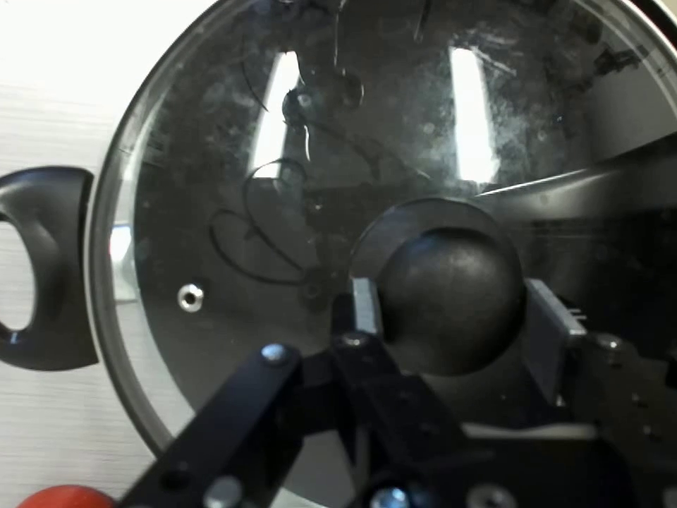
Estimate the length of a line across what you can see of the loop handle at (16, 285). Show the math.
Real size: about 7.6 cm
Opposite edges: (15, 172), (18, 366)
Apparent size = sqrt((18 - 15)^2 + (366 - 172)^2) = 194 px
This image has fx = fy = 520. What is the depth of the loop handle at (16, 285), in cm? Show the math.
Distance from the camera = focal length * real size / apparent size = 520 * 7.6 / 194 = 20.4 cm
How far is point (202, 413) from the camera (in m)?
0.10
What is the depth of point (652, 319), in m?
0.21
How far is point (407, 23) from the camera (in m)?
0.19
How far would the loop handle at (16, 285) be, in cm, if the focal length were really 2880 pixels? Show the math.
Distance from the camera = focal length * real size / apparent size = 2880 * 7.6 / 194 = 112.8 cm
